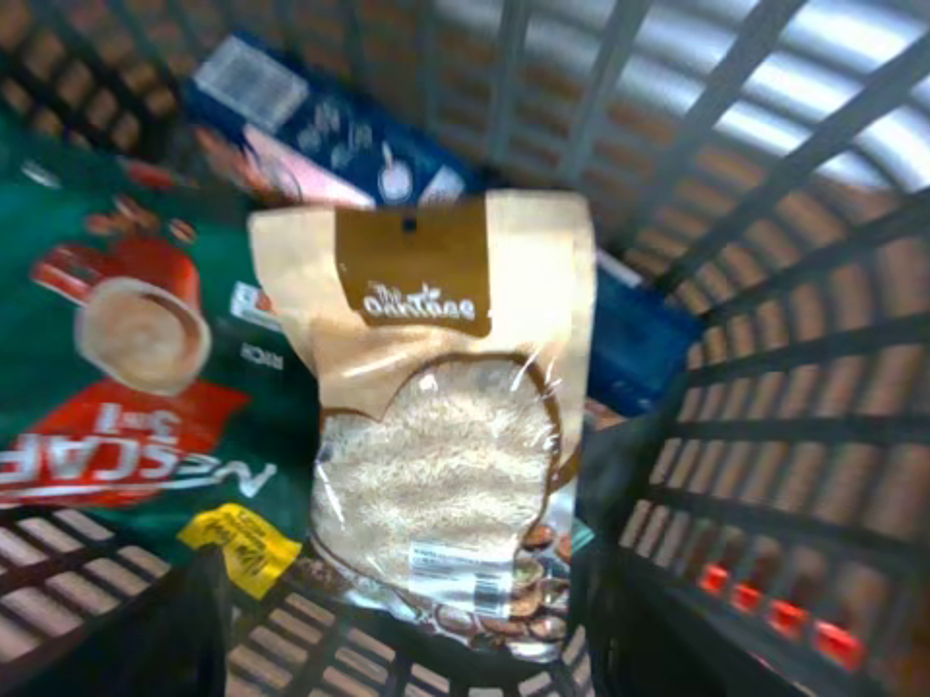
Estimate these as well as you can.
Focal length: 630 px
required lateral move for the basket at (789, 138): right
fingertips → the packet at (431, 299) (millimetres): 202
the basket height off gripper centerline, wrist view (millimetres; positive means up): 49
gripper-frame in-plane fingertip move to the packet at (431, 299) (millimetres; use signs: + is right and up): (8, -29)
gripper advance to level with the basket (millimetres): 141
